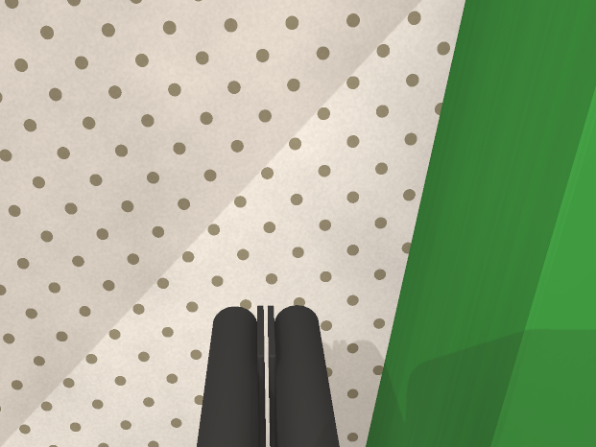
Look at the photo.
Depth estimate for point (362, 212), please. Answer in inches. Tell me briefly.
The range from the camera to point (362, 212) is 6.4 in.

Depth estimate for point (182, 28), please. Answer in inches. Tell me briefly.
The range from the camera to point (182, 28) is 5.8 in.

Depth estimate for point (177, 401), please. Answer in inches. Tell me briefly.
The range from the camera to point (177, 401) is 7.0 in.

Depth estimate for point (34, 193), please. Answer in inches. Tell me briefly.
The range from the camera to point (34, 193) is 6.2 in.

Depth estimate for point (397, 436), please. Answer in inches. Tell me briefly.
The range from the camera to point (397, 436) is 6.1 in.

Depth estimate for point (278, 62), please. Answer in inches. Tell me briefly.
The range from the camera to point (278, 62) is 6.0 in.

